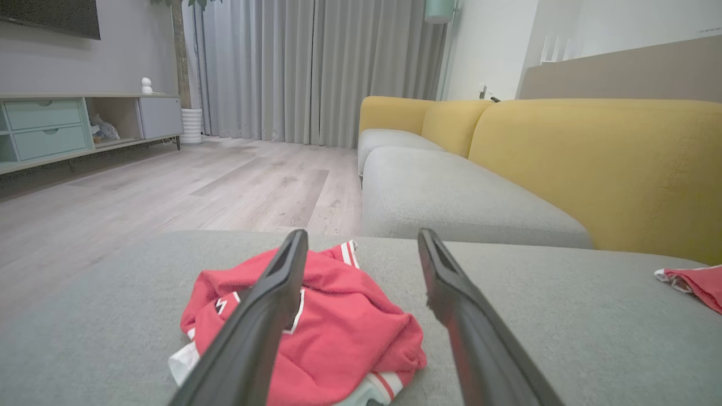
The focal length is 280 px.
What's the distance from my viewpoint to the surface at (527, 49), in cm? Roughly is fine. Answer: That's 166 cm.
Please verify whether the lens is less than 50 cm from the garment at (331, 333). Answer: yes
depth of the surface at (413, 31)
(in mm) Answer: That's 3302 mm.
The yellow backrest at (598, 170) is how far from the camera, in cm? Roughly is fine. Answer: Maybe 75 cm.
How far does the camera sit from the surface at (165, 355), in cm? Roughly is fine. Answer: The surface at (165, 355) sits about 21 cm away.
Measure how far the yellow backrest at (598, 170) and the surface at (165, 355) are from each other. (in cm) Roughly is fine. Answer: ~100 cm
